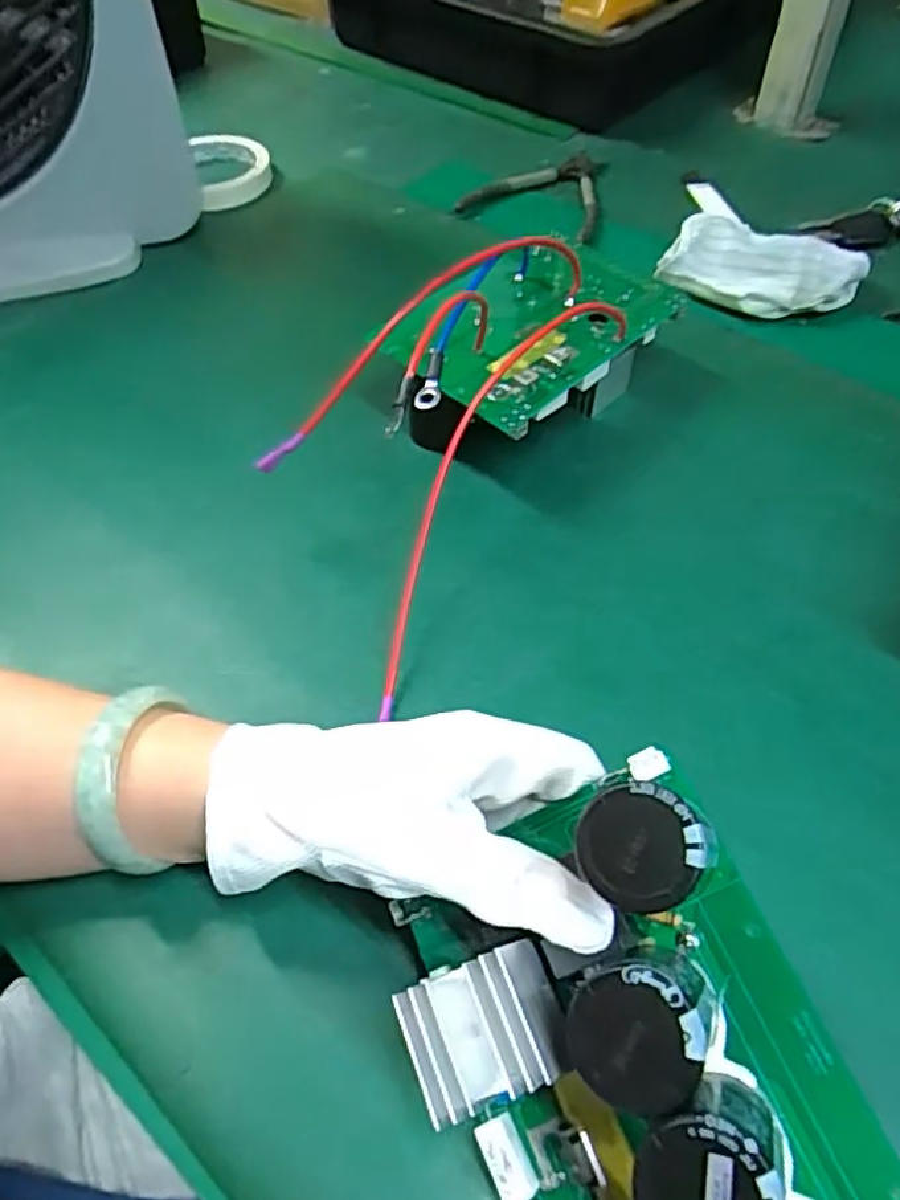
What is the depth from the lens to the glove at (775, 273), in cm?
55.1
